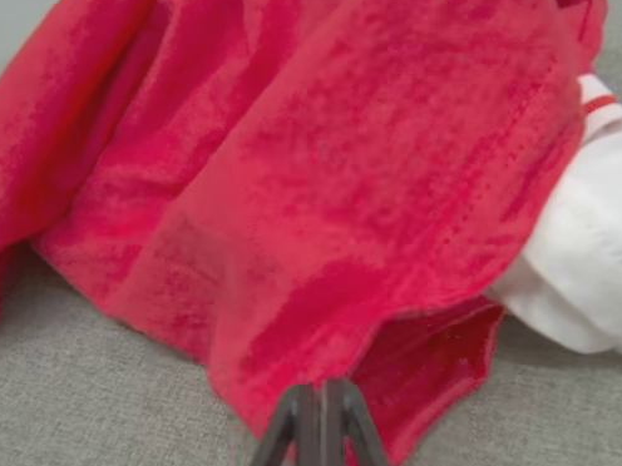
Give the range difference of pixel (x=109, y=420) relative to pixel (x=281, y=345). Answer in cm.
Roughly 3.6cm.
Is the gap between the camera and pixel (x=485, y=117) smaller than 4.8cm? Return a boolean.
False
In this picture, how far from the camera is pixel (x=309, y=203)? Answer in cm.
Roughly 11.8cm.
